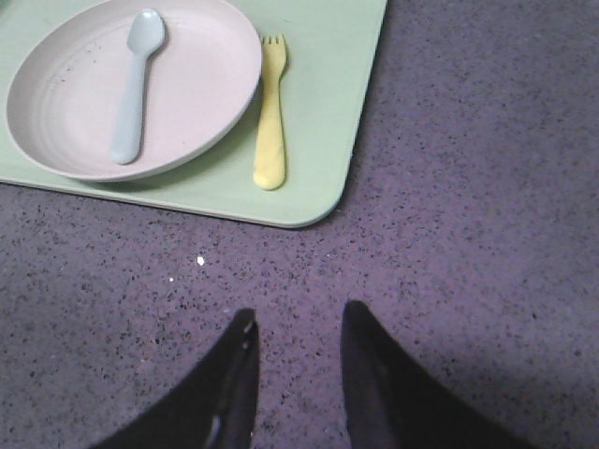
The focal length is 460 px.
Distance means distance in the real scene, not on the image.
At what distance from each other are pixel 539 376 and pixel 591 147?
16.2 centimetres

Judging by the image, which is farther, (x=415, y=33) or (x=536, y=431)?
(x=415, y=33)

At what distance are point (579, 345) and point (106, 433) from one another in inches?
10.17

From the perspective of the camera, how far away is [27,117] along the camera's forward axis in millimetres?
353

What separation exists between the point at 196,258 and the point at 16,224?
0.448 feet

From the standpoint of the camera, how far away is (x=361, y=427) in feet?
0.289

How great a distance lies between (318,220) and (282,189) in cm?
4.0

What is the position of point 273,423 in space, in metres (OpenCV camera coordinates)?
(-0.012, 0.111, 0.245)

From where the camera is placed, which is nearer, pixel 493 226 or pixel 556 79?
pixel 493 226

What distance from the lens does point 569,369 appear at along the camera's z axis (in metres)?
0.243

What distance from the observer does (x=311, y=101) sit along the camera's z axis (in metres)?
0.355

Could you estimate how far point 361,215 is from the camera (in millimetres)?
302

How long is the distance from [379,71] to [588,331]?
230 mm

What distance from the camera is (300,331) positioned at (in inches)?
10.54

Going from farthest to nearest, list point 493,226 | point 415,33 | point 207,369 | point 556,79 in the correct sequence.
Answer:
point 415,33 → point 556,79 → point 493,226 → point 207,369

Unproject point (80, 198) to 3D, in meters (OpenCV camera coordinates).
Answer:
(-0.155, -0.011, 0.333)

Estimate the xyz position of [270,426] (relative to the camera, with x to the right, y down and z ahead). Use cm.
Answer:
(-1.4, 11.2, 24.4)

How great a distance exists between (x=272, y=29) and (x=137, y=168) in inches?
6.87

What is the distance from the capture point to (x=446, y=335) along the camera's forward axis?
258 mm

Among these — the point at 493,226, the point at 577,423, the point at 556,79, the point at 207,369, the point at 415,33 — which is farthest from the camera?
the point at 415,33

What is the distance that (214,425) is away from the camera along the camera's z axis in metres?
0.066

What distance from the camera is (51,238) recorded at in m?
0.319

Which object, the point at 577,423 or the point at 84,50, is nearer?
the point at 577,423
